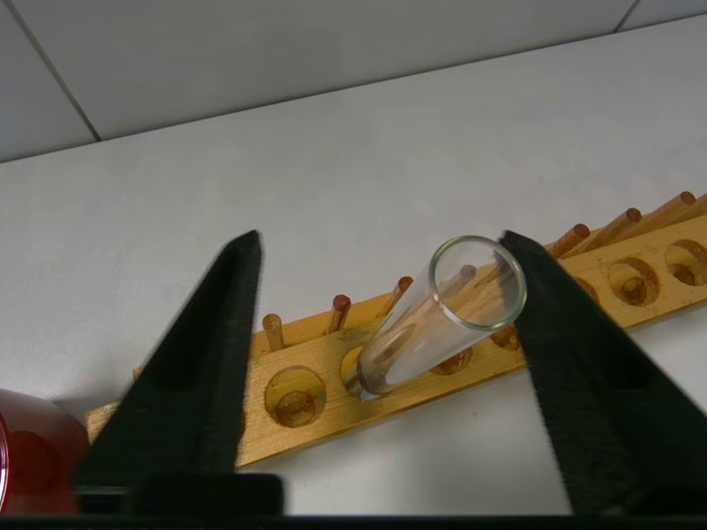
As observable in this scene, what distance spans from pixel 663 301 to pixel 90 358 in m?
0.282

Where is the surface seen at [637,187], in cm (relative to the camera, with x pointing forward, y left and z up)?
(33.0, -19.6, 5.4)

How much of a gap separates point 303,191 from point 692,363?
0.257 m

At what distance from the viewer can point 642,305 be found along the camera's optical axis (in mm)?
203

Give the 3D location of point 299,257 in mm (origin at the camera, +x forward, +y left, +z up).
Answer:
(287, 33, 5)

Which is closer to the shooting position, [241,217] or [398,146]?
[241,217]

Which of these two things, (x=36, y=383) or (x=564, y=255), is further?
(x=36, y=383)

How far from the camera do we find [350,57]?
31.5 centimetres

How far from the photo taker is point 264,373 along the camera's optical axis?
172 millimetres

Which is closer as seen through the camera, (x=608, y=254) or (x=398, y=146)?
(x=608, y=254)

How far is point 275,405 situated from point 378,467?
0.094 m

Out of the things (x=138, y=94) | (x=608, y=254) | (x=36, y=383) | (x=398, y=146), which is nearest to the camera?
(x=608, y=254)

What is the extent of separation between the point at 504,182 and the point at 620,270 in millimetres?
126

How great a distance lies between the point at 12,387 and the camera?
0.802 feet

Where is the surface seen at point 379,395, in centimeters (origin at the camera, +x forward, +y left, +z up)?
(16.8, -0.9, -4.6)

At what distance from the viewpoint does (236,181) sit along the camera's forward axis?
0.992 feet

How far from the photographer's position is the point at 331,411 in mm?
170

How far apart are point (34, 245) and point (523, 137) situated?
0.326 m

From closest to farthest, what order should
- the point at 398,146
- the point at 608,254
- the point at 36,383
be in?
the point at 608,254
the point at 36,383
the point at 398,146

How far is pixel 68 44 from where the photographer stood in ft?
0.783

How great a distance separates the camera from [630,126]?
1.151 feet

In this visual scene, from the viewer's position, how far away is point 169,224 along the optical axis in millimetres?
287

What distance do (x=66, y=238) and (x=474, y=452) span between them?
26.4 cm
